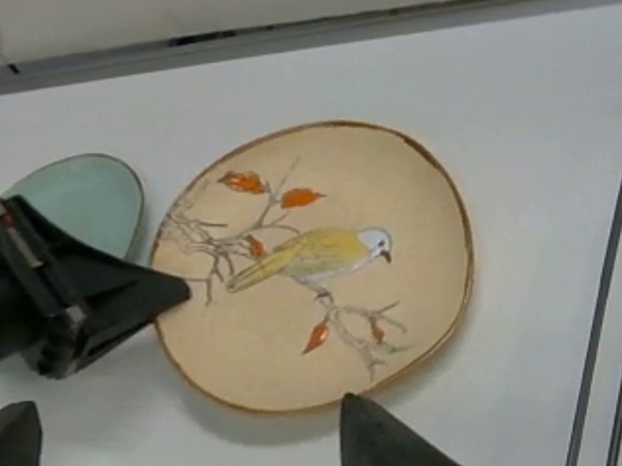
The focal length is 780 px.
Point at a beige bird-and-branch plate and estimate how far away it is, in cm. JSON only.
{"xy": [319, 242], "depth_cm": 49.3}
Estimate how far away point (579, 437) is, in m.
0.350
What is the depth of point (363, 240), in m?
0.480
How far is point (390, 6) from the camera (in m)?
0.628
